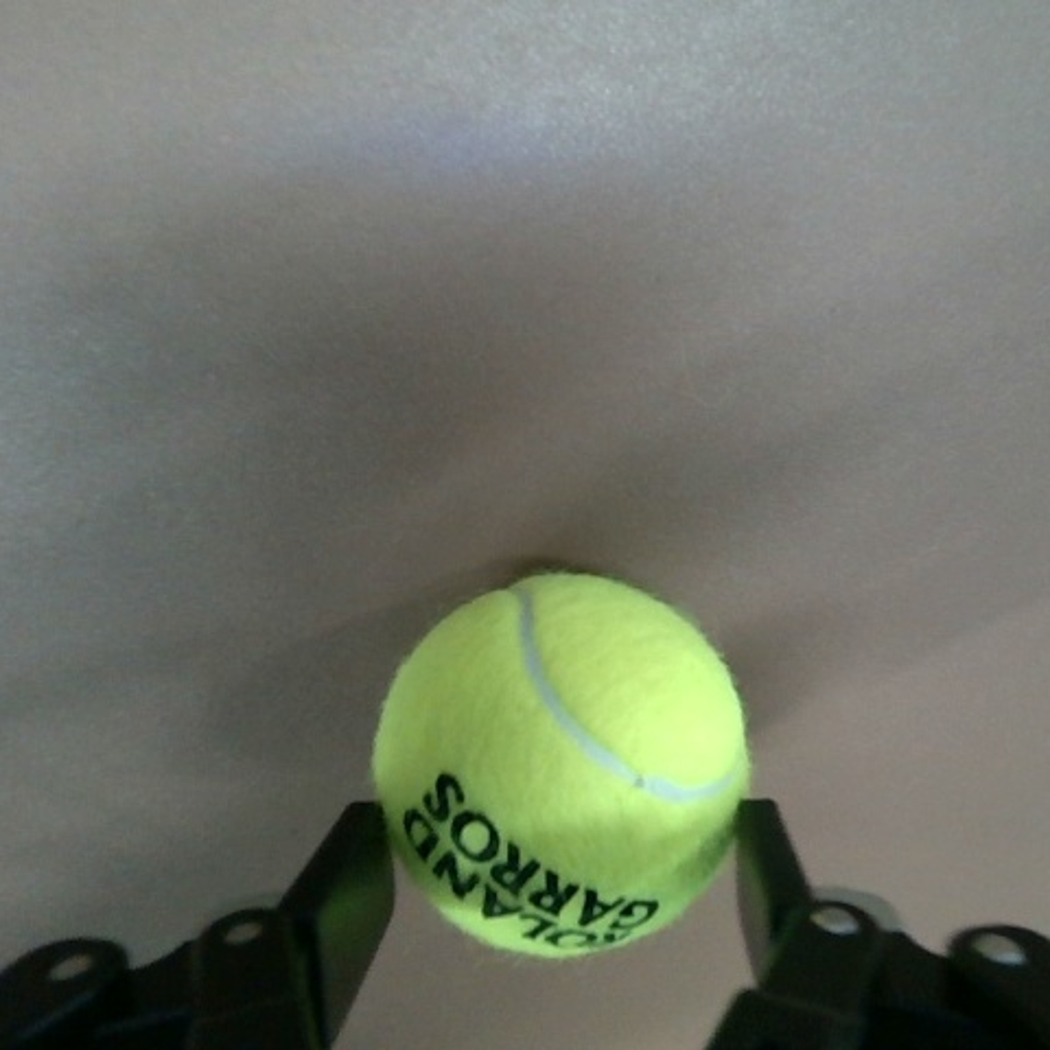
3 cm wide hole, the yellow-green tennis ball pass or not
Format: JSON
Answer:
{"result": false}
